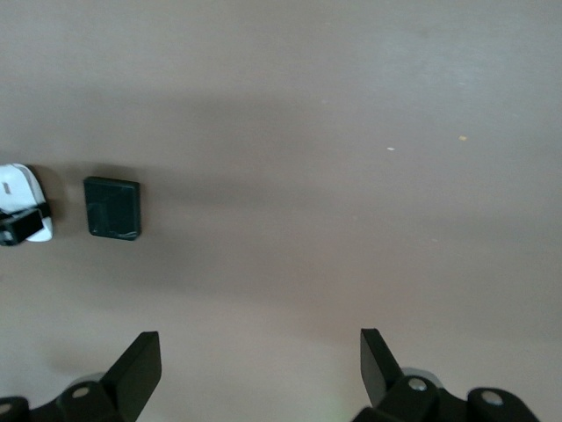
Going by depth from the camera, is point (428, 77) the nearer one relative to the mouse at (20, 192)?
yes
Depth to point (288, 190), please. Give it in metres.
The depth is 0.442m.
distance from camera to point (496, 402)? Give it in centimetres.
About 9.2cm.
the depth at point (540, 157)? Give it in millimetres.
Point (540, 157) sits about 396mm away.
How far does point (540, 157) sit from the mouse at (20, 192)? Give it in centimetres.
Around 65.4cm.
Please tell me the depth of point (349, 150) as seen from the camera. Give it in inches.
16.4in or so.
